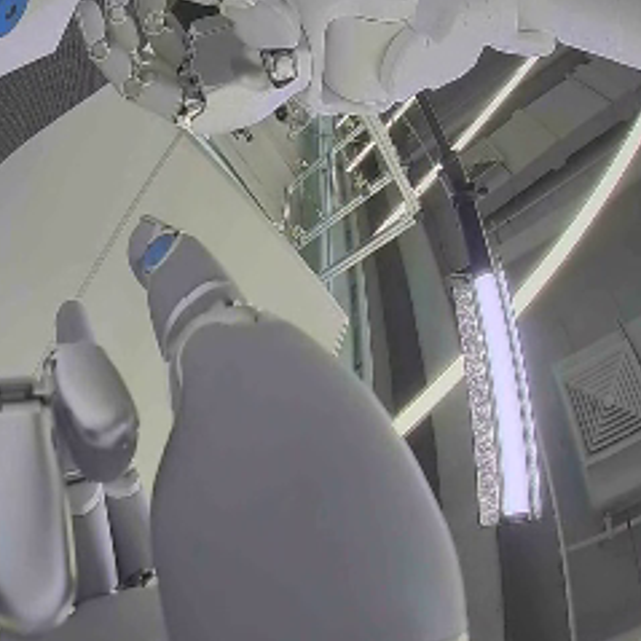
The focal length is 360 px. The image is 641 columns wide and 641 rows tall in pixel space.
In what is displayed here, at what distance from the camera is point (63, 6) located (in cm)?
22.7

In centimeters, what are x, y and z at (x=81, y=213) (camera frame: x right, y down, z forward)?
(-71.0, -28.9, 93.0)

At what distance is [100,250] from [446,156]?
981mm

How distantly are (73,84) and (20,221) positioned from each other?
65.1cm

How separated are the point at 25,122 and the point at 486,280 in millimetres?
799

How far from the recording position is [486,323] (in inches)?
27.87

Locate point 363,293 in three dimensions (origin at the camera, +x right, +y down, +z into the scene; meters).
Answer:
(0.388, -0.193, 3.350)

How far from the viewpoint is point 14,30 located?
0.596 feet

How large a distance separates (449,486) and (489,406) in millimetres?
1916

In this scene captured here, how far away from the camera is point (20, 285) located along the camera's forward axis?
777mm

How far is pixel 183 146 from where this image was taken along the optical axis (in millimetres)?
1202

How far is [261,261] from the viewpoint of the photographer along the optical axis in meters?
1.43

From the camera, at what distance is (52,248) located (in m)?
0.85

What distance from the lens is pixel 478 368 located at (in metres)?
0.69

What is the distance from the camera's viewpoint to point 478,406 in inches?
26.55

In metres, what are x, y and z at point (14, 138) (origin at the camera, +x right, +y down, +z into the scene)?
(-0.343, -0.193, 0.306)

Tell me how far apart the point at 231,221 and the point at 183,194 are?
20.5cm
